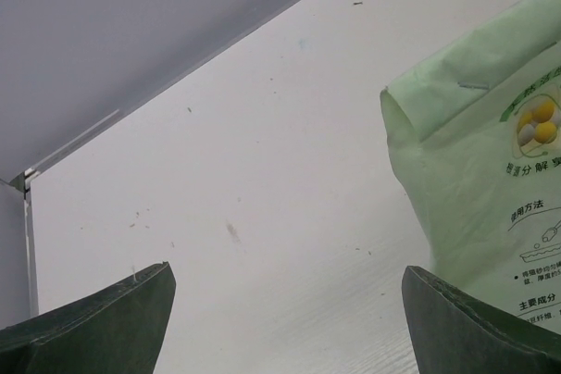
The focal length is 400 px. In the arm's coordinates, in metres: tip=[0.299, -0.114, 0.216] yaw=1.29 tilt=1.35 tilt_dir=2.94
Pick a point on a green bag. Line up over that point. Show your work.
Green bag: at (537, 118)
Going straight down, the gripper lands at: (387, 351)
Offset right in the image ~ 0.099 m
Offset up in the image ~ 0.062 m
Image right, in the arm's axes = (cos(yaw), sin(yaw)) = (cos(1.29), sin(1.29)) = (0.277, 0.961)
Image up, in the arm's axes = (-sin(yaw), cos(yaw)) = (-0.961, 0.277)
Move = offset right * image right + offset up * image up = 0.099 * (0.277, 0.961) + 0.062 * (-0.961, 0.277) = (-0.032, 0.112) m
New position = tip + move = (0.299, -0.114) + (-0.032, 0.112) = (0.267, -0.002) m
Length of the move = sqrt((-0.032)**2 + 0.112**2) = 0.116 m
Lined up before the move (within 0.02 m)? 0.116 >= 0.02, so no
